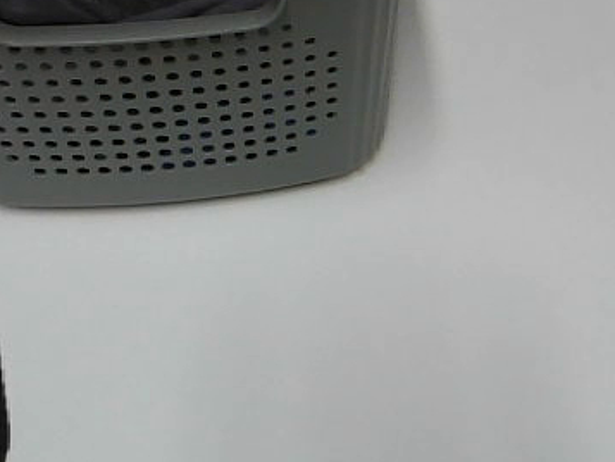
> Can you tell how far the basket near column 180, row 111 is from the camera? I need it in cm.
About 38.9 centimetres
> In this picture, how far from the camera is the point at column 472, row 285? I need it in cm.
About 42.3 centimetres
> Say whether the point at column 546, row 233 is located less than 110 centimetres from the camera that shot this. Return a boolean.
True
